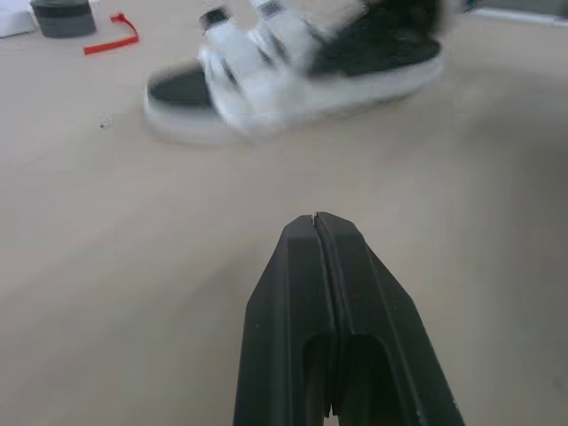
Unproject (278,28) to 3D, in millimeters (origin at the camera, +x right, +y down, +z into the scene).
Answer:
(-5, -129, 241)

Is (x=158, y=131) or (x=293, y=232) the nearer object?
(x=293, y=232)

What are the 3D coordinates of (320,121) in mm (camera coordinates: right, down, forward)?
(25, -65, 245)

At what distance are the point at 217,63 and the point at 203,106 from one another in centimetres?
3.4

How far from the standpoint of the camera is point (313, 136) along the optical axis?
0.756ft

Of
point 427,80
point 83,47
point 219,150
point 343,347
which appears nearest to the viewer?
point 343,347

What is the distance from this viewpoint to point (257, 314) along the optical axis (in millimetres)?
62

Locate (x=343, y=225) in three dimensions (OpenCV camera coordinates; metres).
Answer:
(0.013, 0.003, 0.078)

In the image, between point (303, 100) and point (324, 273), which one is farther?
point (303, 100)

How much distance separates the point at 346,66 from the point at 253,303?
21.7 cm

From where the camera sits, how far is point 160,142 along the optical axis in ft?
0.731

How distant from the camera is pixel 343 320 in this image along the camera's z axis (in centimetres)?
5.9

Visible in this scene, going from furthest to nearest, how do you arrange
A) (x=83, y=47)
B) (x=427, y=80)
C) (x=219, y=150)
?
(x=83, y=47) > (x=427, y=80) > (x=219, y=150)

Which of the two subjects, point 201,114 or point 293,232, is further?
point 201,114

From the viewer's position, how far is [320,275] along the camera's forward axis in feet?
0.219

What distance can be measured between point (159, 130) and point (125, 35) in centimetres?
23.7

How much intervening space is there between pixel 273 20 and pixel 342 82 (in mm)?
66

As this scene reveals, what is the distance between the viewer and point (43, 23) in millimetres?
375

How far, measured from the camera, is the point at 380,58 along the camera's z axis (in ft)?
0.814

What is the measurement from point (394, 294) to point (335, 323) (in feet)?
0.042

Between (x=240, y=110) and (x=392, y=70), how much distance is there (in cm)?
11.7

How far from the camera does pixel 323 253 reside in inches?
2.86

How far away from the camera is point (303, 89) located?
23.4cm
